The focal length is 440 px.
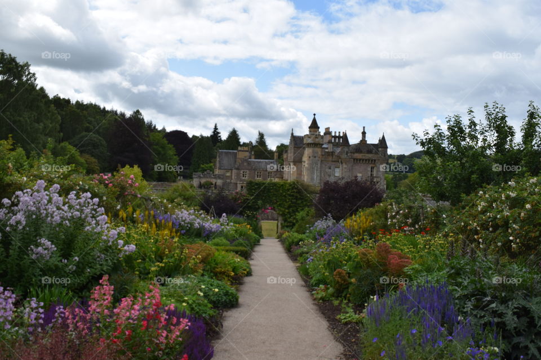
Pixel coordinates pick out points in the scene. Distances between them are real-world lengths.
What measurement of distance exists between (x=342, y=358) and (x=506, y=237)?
4267 millimetres

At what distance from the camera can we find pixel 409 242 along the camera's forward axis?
961 centimetres

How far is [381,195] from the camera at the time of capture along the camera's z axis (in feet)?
60.2

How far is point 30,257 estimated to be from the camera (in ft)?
16.0

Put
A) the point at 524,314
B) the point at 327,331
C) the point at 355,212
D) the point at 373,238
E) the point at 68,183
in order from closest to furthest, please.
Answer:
the point at 524,314
the point at 327,331
the point at 68,183
the point at 373,238
the point at 355,212

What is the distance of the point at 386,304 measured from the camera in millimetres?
5023

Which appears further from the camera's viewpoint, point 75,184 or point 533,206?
point 75,184

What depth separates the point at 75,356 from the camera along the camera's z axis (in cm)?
295

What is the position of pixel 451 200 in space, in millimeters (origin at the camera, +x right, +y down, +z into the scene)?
(4957, 565, 12203)

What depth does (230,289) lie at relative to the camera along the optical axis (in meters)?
7.04

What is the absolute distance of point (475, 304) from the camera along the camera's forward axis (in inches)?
176

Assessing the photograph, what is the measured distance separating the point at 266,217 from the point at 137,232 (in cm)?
3124

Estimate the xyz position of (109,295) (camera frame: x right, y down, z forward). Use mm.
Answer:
(-1481, 1061, 4094)

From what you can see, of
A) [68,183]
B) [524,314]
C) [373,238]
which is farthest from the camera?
[373,238]

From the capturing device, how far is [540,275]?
189 inches

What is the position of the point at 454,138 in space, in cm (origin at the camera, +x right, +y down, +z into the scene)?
(518, -117, 1252)

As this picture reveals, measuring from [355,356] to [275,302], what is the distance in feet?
8.47

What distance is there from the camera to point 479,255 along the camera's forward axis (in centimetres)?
550

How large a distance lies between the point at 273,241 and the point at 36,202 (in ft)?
53.5

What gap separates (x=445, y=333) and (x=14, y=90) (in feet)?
120

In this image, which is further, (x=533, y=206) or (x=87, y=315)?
(x=533, y=206)

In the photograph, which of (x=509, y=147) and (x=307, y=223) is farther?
(x=307, y=223)

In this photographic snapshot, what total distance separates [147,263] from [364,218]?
313 inches
